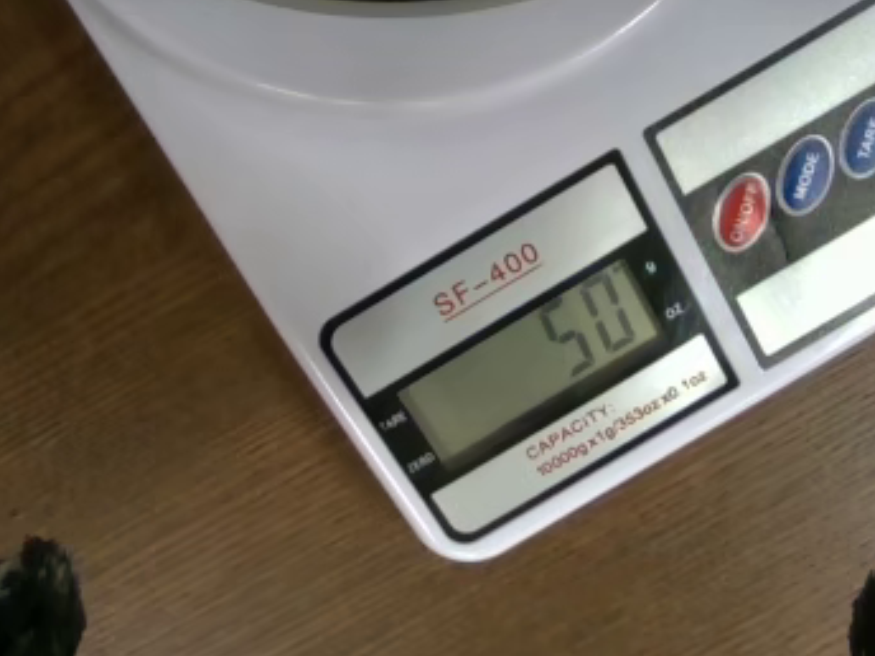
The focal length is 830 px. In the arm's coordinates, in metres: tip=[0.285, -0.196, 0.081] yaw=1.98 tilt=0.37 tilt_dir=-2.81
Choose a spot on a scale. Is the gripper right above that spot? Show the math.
Scale: at (578, 191)
Where the gripper would land: (466, 447)
Gap right in the image ≈ 0.021 m
Gap up in the image ≈ 0.051 m
Image right, in the arm's axes = (cos(yaw), sin(yaw)) = (cos(1.98), sin(1.98)) = (-0.398, 0.917)
Image up, in the arm's axes = (-sin(yaw), cos(yaw)) = (-0.917, -0.398)
Move = gap right × image right + gap up × image up = 0.021 × (-0.398, 0.917) + 0.051 × (-0.917, -0.398) = (-0.055, -0.001) m
New position = tip + move = (0.285, -0.196) + (-0.055, -0.001) = (0.230, -0.197) m
Distance to move = √((-0.055)² + (-0.001)²) = 0.055 m
Lined up (within 0.02 m)? 0.055 ≥ 0.02, so no
